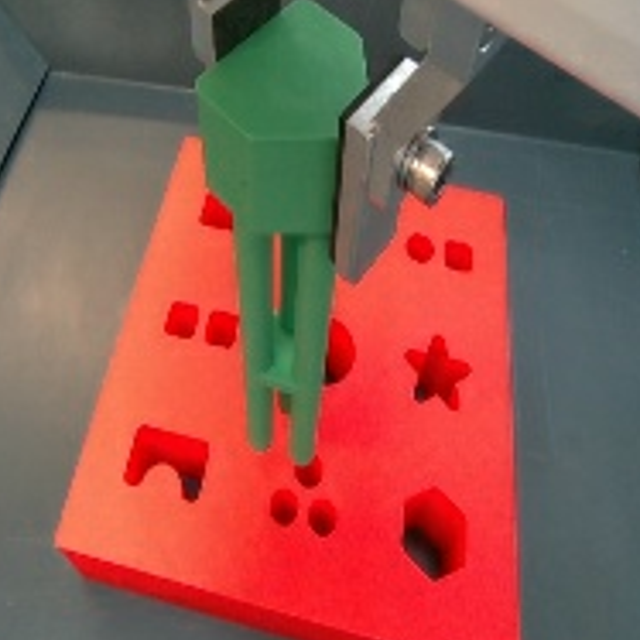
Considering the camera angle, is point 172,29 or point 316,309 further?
point 172,29

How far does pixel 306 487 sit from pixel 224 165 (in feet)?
0.63

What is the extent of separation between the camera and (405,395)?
310mm

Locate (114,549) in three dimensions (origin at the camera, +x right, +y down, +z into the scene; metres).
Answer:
(-0.103, 0.086, 0.260)

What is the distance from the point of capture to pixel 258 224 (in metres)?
0.14

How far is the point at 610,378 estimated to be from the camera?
38.5cm

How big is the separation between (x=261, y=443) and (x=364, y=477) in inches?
2.65

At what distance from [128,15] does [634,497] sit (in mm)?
465

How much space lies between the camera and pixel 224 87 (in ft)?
0.43

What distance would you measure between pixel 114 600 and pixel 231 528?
85 mm

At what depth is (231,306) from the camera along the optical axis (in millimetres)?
324

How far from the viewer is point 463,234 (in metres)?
0.36

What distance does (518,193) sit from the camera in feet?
1.48

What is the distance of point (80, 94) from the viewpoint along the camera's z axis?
0.46m

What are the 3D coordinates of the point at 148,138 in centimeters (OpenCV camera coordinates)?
(-14.7, -11.7, 44.5)

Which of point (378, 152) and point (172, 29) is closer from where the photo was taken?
point (378, 152)

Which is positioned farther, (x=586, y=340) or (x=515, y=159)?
(x=515, y=159)

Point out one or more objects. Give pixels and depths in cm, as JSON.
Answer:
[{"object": "red board", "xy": [200, 515], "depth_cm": 27.1}]
